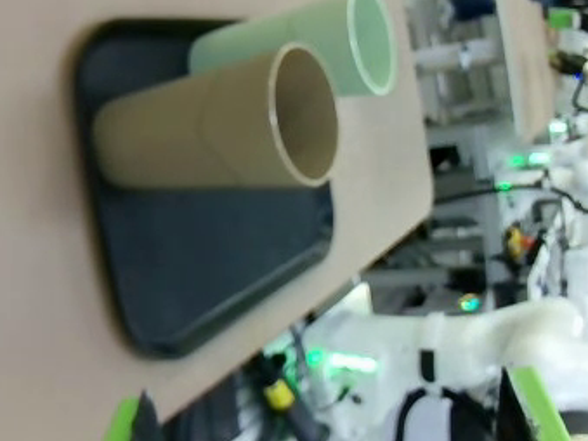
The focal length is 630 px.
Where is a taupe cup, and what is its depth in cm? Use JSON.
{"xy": [252, 122], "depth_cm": 35.0}
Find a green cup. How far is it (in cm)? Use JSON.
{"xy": [344, 26], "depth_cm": 44.7}
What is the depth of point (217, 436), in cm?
72.3
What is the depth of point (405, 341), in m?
0.927
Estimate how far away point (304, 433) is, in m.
0.846
